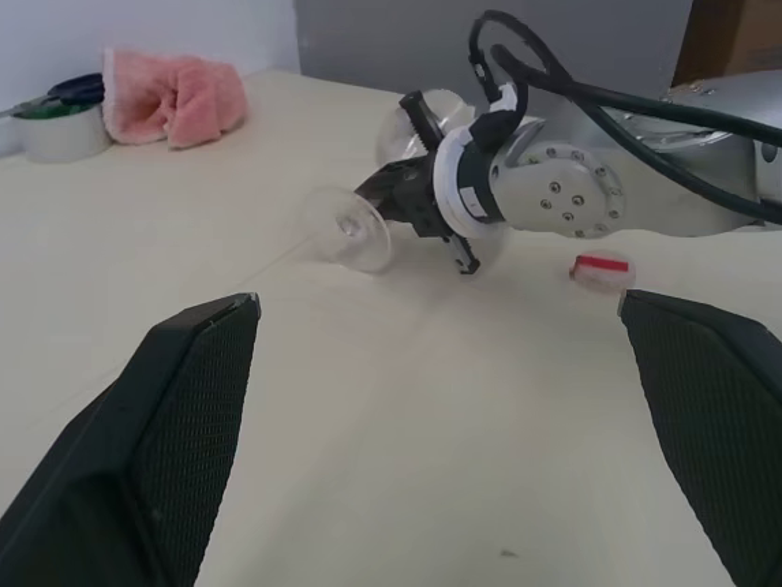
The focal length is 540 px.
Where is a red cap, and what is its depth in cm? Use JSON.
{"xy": [598, 269], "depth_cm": 35.0}
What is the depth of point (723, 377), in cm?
7.2
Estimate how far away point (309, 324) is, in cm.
32.5
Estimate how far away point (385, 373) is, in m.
0.29
